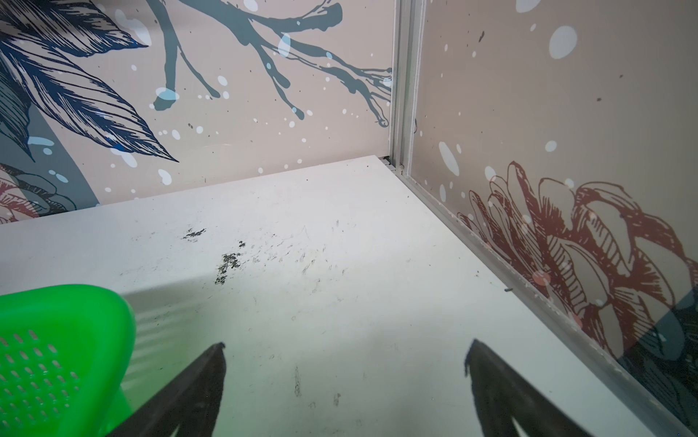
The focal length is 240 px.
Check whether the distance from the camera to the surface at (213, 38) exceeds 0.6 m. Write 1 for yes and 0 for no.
0
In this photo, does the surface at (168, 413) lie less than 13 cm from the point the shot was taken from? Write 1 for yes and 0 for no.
1
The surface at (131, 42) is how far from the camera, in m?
0.351 m.
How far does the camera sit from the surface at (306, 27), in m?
0.399 m.
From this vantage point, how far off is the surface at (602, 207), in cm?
21.5 cm.
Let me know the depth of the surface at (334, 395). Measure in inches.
7.2 in.
